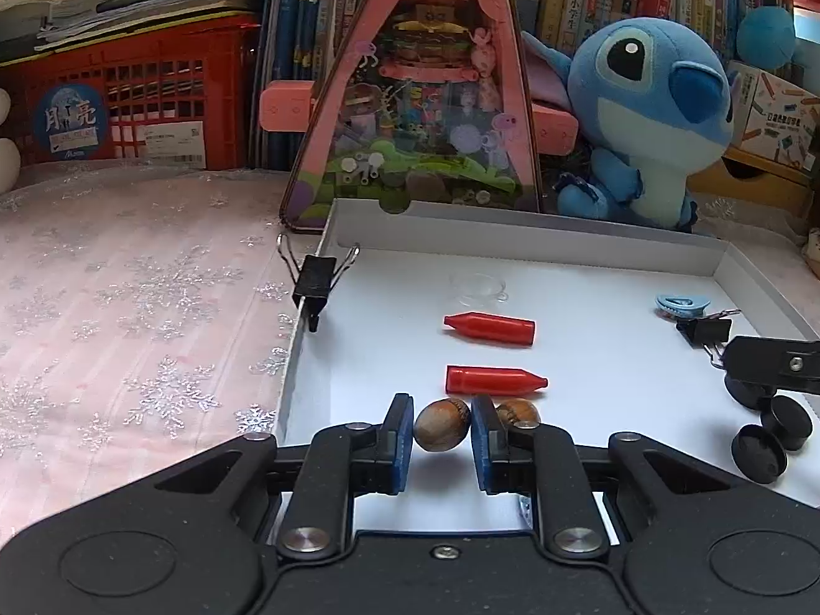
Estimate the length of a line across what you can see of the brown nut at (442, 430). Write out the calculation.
Real span ≈ 1.7 cm
Opposite edges: (442, 399), (442, 451)
Apparent span = 451 − 399 = 52 px
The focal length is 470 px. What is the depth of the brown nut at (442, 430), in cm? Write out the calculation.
Depth = focal length × real span / apparent span = 470 × 1.7 / 52 = 15.4 cm
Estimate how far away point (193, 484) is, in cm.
7.7
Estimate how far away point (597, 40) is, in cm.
29.3
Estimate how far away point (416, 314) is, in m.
0.243
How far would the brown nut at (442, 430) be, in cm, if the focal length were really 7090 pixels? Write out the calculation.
Depth = focal length × real span / apparent span = 7090 × 1.7 / 52 = 231.8 cm
